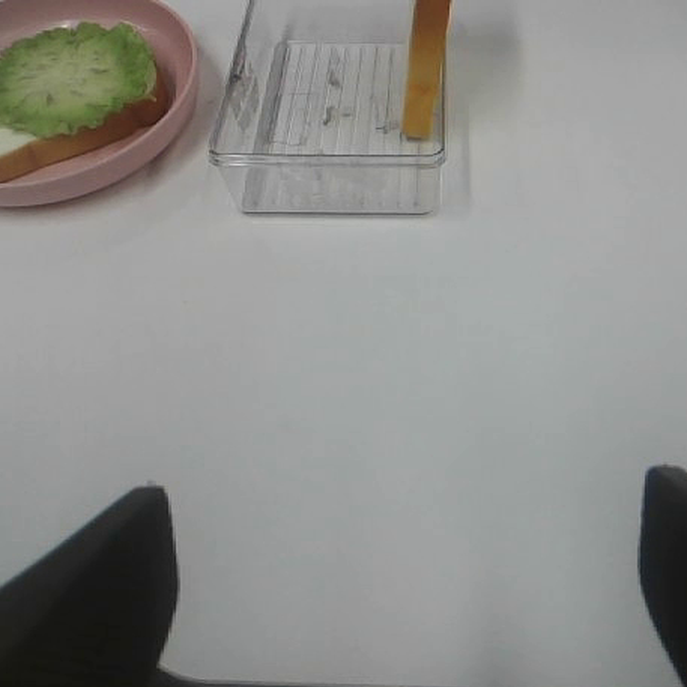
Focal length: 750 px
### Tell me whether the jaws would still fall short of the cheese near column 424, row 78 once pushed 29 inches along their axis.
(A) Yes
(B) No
B

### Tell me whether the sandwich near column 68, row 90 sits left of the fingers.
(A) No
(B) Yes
B

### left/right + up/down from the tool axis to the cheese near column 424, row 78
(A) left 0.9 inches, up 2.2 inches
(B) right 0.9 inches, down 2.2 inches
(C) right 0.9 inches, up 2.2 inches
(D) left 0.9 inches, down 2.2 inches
C

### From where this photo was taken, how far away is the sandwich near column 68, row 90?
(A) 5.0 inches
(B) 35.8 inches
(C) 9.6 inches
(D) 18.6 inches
D

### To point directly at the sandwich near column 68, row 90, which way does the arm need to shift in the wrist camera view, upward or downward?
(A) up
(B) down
A

